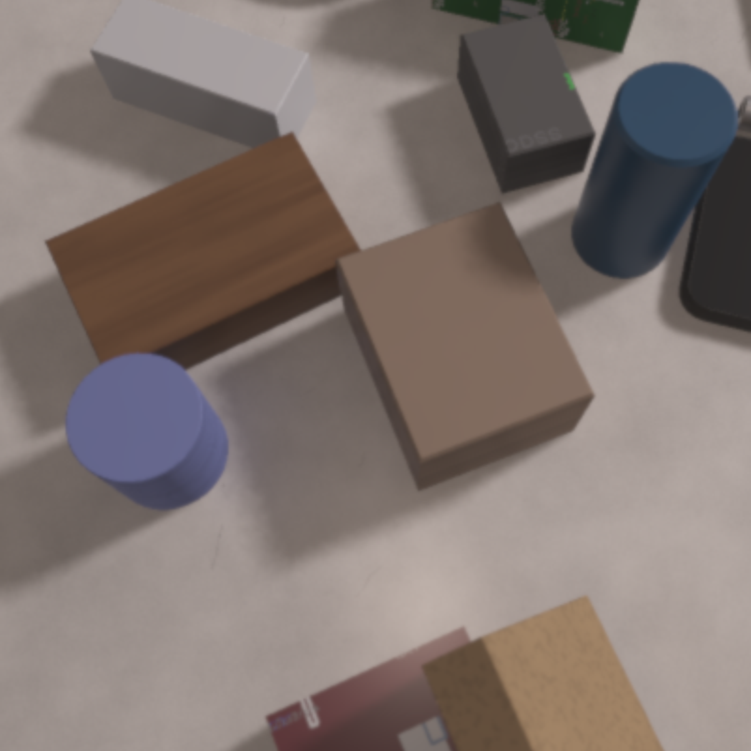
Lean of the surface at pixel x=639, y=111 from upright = 90 degrees
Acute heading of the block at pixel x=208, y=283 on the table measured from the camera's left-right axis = 27 degrees
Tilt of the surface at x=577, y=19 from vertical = 0 degrees
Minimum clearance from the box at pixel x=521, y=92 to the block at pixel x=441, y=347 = 0.026 meters
